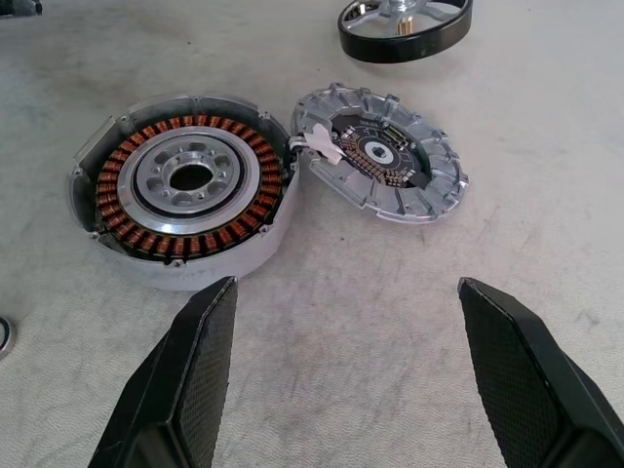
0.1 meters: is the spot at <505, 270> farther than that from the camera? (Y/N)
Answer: Y.
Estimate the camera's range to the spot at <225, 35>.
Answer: About 0.257 meters.
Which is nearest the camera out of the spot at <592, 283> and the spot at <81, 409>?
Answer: The spot at <81, 409>.
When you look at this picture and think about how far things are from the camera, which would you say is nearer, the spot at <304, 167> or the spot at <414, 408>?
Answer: The spot at <414, 408>.
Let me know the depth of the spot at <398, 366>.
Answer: About 0.151 meters.
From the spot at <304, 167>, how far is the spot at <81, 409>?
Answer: About 0.139 meters.
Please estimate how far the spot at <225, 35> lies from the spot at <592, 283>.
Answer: About 0.258 meters.
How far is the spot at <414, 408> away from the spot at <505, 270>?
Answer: About 0.079 meters.
